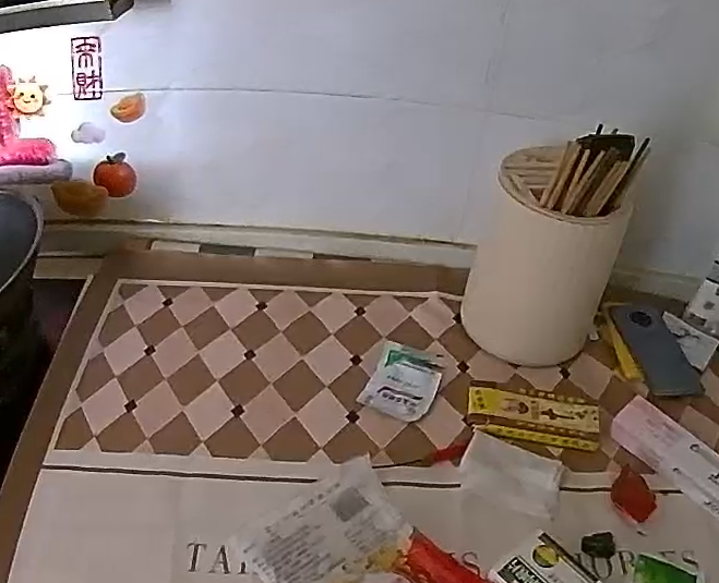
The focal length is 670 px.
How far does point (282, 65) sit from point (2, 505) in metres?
0.530

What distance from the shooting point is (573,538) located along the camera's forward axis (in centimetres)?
55.6

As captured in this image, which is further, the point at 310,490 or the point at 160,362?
the point at 160,362

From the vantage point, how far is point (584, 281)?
67.2cm

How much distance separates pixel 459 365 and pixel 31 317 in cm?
51.0

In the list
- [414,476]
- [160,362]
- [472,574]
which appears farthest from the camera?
[160,362]

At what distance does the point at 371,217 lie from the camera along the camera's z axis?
0.836 metres

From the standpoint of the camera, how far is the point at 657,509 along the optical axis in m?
0.582

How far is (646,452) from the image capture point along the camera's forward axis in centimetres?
62.3

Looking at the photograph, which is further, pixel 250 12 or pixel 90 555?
pixel 250 12

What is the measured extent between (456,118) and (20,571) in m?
0.645

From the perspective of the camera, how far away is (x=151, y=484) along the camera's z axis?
595 millimetres

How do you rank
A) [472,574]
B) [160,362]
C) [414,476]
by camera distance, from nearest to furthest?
[472,574]
[414,476]
[160,362]

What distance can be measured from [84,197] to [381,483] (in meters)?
0.558

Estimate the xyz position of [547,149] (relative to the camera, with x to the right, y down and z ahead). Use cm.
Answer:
(19.9, -16.2, 71.0)

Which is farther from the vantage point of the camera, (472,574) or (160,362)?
(160,362)

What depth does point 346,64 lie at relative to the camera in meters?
0.715

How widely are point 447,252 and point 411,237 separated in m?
0.051

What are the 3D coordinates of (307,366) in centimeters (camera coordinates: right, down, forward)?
(-5.7, 7.9, 72.1)

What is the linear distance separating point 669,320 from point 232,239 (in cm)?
57.9

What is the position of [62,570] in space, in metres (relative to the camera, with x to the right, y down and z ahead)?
(-0.281, 0.224, 0.518)

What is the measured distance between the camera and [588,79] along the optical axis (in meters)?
0.692

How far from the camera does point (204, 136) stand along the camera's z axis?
30.67 inches
